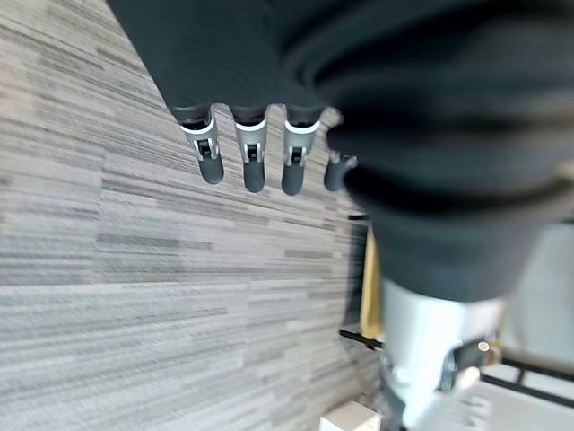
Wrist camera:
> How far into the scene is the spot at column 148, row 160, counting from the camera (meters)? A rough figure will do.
0.60 m
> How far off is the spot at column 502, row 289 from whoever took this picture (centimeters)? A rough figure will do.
7 cm
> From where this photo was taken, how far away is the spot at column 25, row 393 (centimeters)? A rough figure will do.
48 cm
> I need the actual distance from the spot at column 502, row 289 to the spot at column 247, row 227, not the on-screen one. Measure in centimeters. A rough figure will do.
77 cm
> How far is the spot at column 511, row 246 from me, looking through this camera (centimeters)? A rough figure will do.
6 cm
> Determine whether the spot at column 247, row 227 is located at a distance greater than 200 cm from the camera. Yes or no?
no
